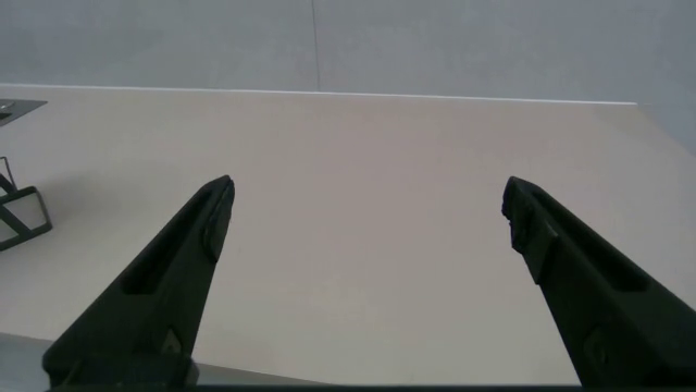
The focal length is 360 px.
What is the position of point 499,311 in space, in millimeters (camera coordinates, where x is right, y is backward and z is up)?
(142, -323, -107)

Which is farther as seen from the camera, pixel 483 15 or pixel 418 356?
pixel 483 15

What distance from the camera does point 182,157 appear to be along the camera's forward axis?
1.721ft

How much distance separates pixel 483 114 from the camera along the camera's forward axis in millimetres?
603

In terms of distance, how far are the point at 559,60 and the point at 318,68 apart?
1.369 feet

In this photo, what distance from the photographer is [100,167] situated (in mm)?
510

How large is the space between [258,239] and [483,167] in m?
0.313

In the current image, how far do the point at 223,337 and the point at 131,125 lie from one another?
0.459 m

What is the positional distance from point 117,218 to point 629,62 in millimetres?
788

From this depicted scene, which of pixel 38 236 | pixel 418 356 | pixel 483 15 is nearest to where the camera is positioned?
pixel 418 356

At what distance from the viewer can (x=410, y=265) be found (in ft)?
1.195

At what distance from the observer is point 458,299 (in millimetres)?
333

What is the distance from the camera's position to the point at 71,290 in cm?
35.4

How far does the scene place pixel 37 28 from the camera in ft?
2.364

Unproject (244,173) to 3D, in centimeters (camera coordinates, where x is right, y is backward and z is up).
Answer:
(-13.7, -48.8, 3.0)

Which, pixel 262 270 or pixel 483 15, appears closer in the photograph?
pixel 262 270

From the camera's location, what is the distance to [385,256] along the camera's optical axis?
0.373 meters

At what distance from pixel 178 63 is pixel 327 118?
0.349m

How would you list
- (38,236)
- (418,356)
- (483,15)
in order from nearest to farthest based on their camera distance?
(418,356), (38,236), (483,15)

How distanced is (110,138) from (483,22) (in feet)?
2.069

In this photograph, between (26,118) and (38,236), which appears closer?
(38,236)

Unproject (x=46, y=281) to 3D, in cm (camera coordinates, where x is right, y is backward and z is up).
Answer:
(-30.4, -36.2, -8.8)

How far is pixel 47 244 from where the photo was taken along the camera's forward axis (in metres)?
0.400
